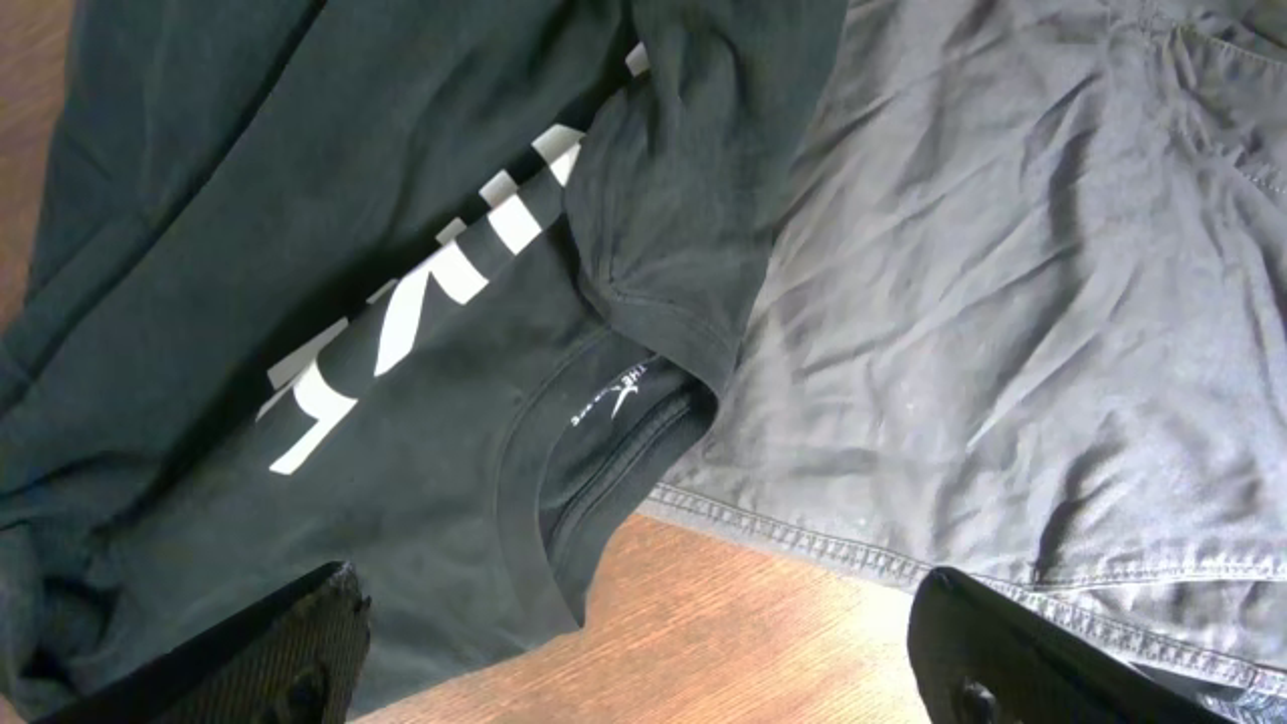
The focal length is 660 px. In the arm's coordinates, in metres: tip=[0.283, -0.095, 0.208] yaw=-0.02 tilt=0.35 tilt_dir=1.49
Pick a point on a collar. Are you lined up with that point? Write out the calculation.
Collar: pixel (606, 453)
Going straight down, the gripper lands at: (630, 399)
Error right in the image ≈ -0.012 m
Error up in the image ≈ -0.024 m
Image right, in the arm's axes = (cos(yaw), sin(yaw)) = (cos(-0.02), sin(-0.02)) = (1.000, -0.020)
Image up, in the arm's axes = (-sin(yaw), cos(yaw)) = (0.020, 1.000)
Move = error right * image right + error up * image up = -0.012 * (1.000, -0.020) + (-0.024) * (0.020, 1.000) = (-0.012, -0.024) m
Goal = tip + move = (0.283, -0.095) + (-0.012, -0.024) = (0.271, -0.119) m
Length of the move = sqrt((-0.012)^2 + (-0.024)^2) = 0.027 m
Lined up (within 0.02 m)? 0.027 >= 0.02, so no
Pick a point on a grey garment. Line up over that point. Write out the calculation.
Grey garment: pixel (1006, 284)
Going straight down, the gripper lands at: (630, 399)
Error right in the image ≈ 0.172 m
Error up in the image ≈ 0.054 m
Image right, in the arm's axes = (cos(yaw), sin(yaw)) = (cos(-0.02), sin(-0.02)) = (1.000, -0.020)
Image up, in the arm's axes = (-sin(yaw), cos(yaw)) = (0.020, 1.000)
Move = error right * image right + error up * image up = 0.172 * (1.000, -0.020) + 0.054 * (0.020, 1.000) = (0.173, 0.051) m
Goal = tip + move = (0.283, -0.095) + (0.173, 0.051) = (0.456, -0.044) m
Length of the move = sqrt(0.173^2 + 0.051^2) = 0.180 m
Lined up to begin with (within 0.02 m)? 0.180 >= 0.02, so no
